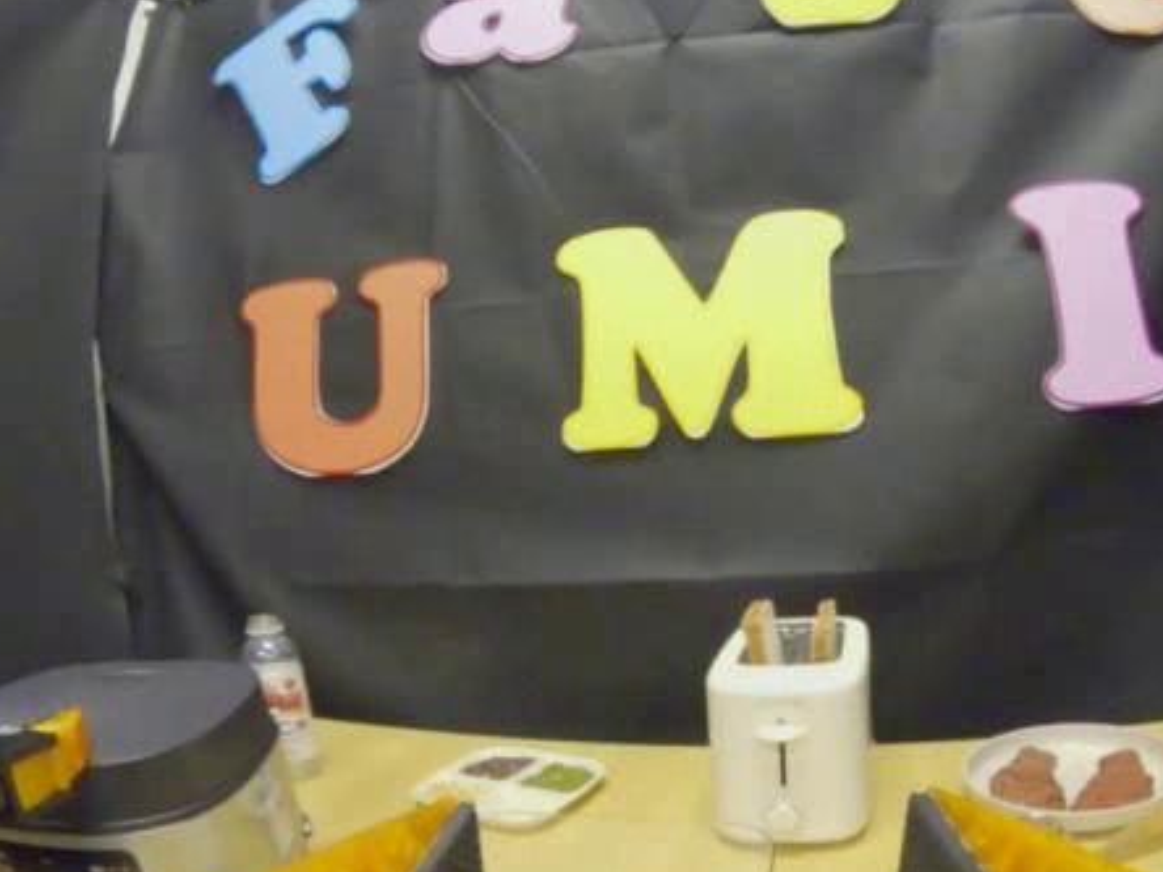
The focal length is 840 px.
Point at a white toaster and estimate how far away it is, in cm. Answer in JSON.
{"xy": [789, 731], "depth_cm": 61.1}
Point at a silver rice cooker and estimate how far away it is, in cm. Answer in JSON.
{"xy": [174, 823], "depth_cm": 38.6}
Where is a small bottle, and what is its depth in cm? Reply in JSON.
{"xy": [278, 666], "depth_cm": 78.5}
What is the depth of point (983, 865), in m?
0.116
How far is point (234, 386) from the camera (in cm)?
106.5
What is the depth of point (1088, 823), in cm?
56.5
